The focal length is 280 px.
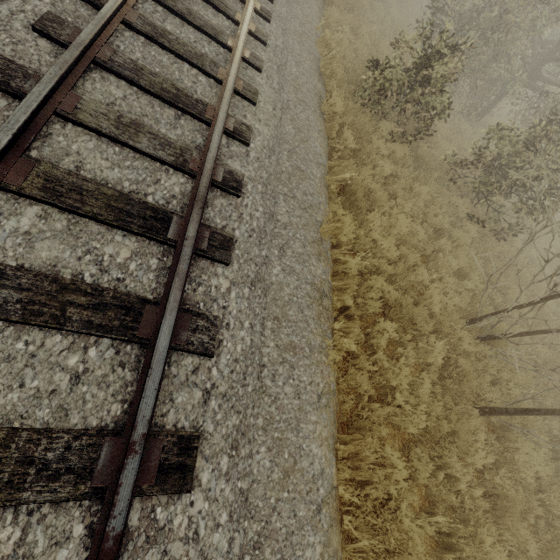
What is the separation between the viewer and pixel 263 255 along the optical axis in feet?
11.4

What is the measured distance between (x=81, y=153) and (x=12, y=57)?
116 centimetres

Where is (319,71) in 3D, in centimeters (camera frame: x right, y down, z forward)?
(97, -510, 684)

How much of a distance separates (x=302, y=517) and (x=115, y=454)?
1.80 metres

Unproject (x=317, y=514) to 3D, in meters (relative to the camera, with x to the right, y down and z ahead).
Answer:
(0.36, 2.25, 2.68)

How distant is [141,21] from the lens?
378 centimetres

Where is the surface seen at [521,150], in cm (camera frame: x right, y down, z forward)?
(650, -349, 753)

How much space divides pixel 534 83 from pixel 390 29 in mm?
6311

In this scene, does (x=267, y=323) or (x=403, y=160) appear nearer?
(x=267, y=323)

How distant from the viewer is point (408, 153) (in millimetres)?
7570

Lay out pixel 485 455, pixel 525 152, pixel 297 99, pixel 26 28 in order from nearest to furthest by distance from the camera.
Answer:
1. pixel 26 28
2. pixel 485 455
3. pixel 297 99
4. pixel 525 152

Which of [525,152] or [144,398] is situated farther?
[525,152]

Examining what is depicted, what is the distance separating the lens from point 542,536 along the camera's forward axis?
15.8 feet

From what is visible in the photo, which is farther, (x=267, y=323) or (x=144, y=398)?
(x=267, y=323)

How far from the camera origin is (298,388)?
3086 mm

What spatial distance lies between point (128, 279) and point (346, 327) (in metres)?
2.82

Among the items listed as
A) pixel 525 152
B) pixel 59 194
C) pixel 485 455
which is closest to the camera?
pixel 59 194

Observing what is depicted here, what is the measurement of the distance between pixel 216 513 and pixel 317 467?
1131 mm

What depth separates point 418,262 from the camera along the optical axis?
6086 mm

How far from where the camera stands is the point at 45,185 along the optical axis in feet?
7.76

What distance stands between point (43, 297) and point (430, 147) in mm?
11458

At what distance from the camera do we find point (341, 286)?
4.35 metres

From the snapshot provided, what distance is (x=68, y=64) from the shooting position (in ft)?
8.96
